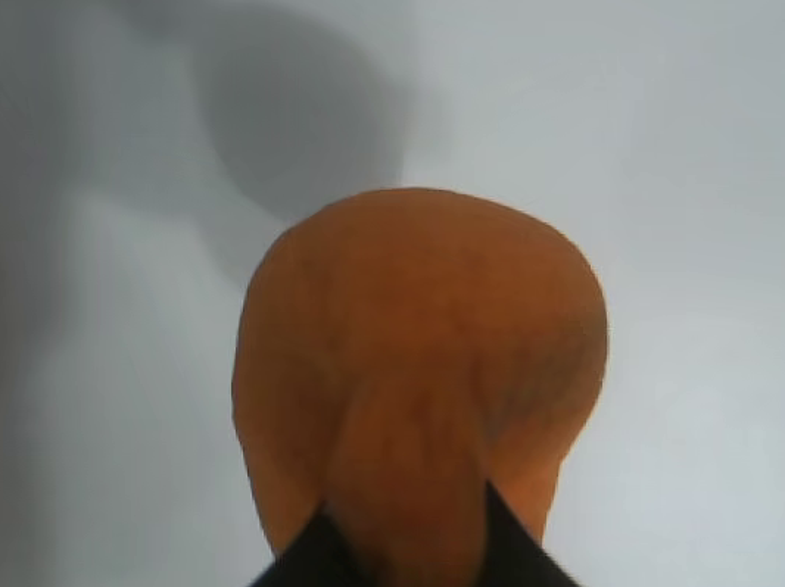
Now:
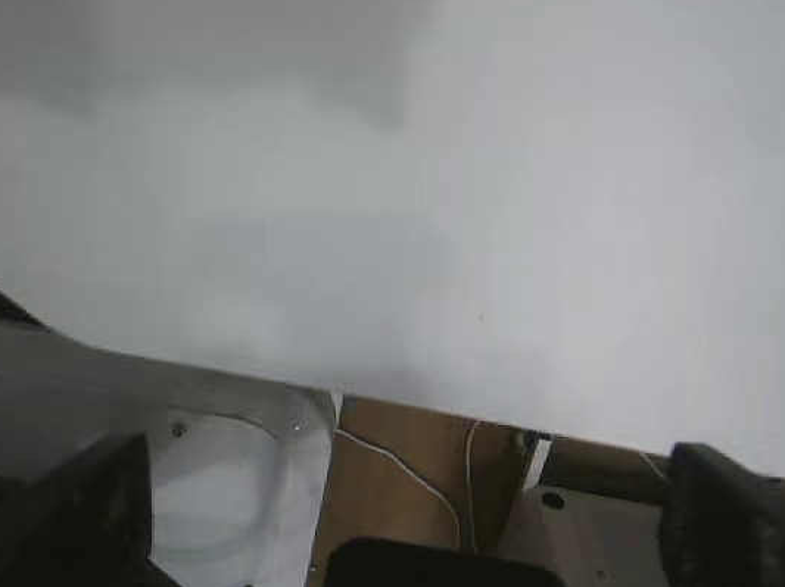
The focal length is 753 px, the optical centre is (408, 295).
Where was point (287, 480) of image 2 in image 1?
out of view
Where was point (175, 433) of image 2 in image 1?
out of view
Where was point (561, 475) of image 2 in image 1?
out of view
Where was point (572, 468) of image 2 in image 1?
out of view
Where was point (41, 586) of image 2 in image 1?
on the gripper
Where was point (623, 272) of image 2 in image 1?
out of view
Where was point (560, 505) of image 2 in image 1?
out of view
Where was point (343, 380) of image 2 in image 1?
out of view
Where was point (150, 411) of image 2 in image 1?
out of view
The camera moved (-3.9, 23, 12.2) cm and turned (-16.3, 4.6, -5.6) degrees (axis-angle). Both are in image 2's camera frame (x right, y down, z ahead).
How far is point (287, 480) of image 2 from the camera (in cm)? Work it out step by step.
Match in image 1: out of view, so can't triangulate
Depth by eye ≈ 44.5 cm
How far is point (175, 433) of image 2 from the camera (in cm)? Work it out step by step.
Match in image 1: out of view, so can't triangulate
Depth by eye ≈ 43.3 cm
